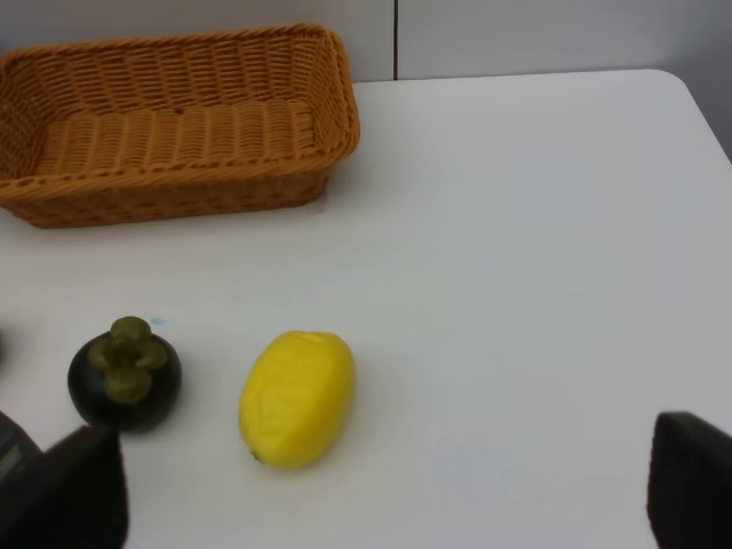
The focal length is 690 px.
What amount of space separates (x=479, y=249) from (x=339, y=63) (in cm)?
19.3

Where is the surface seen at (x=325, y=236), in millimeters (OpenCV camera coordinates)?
(-31, -33, 526)

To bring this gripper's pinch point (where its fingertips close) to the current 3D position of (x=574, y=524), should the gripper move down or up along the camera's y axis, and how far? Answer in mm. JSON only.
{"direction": "down", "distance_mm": 103}

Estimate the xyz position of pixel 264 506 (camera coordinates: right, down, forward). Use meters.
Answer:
(-0.057, 0.127, 0.388)

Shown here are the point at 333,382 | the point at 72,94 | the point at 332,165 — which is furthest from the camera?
the point at 72,94

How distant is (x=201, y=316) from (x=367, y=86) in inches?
11.74

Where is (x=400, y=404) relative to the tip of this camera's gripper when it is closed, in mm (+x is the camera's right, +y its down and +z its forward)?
(17, 47, 309)

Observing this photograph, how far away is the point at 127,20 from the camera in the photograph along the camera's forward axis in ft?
1.992

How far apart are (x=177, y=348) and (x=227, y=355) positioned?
0.034 meters

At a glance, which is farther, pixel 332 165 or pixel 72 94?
pixel 72 94

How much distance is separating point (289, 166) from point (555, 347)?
0.724 ft

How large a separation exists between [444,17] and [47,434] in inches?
18.13

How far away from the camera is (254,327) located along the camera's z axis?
1.539 feet

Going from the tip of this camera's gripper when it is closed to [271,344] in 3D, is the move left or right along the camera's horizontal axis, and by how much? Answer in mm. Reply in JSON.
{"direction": "left", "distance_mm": 61}

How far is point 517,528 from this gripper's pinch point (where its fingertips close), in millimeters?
289

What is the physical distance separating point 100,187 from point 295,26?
0.229 meters

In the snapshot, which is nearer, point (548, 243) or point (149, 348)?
point (149, 348)

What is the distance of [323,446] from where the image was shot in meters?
0.387

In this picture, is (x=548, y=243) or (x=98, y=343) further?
(x=548, y=243)

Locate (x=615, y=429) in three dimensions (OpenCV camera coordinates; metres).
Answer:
(0.149, 0.090, 0.416)

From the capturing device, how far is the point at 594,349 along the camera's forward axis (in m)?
0.454

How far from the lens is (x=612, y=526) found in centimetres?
37.7

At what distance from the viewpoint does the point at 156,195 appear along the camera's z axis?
1.663 ft

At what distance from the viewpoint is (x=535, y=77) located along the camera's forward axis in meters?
0.659

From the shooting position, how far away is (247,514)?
38.5 centimetres

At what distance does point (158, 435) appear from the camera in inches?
16.44

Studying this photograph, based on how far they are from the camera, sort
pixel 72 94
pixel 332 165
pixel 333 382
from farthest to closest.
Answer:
pixel 72 94 > pixel 332 165 > pixel 333 382
